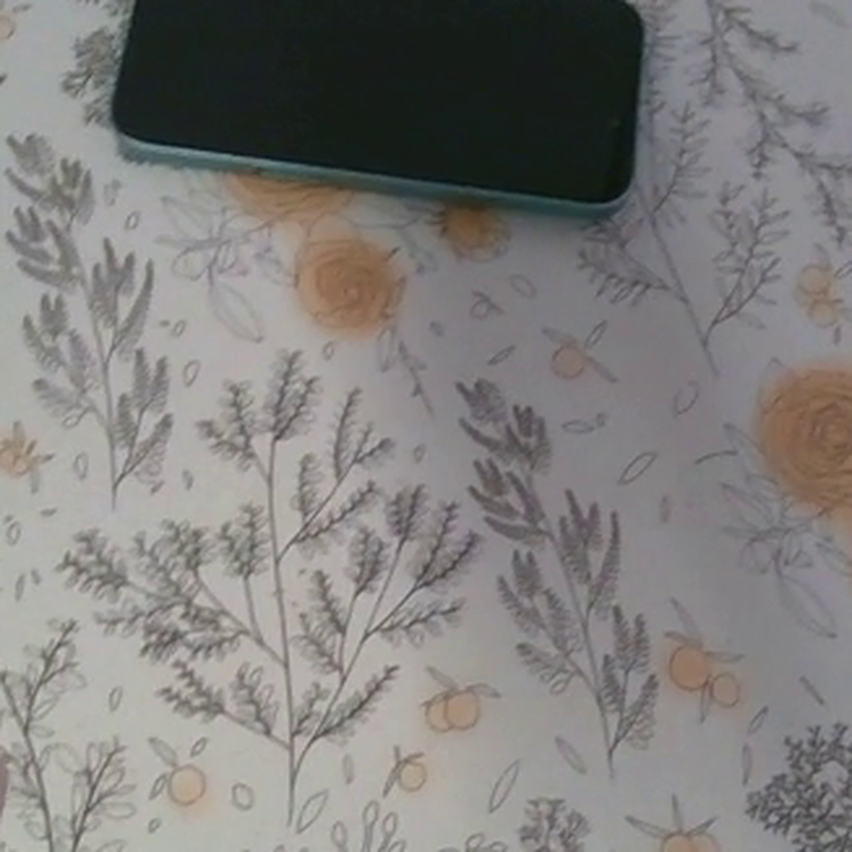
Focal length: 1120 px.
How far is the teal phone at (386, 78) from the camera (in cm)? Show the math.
Actual size: about 14.5 cm
Endpoints: (126, 42), (637, 113)
Size in the image = sqrt((637 - 126)^2 + (113 - 42)^2) = 516 px
Depth = focal length * actual size / size in the image = 1120 * 14.5 / 516 = 31.5 cm
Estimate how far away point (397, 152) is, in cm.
31.0
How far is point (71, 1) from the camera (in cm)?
32.1
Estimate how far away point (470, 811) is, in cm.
27.9
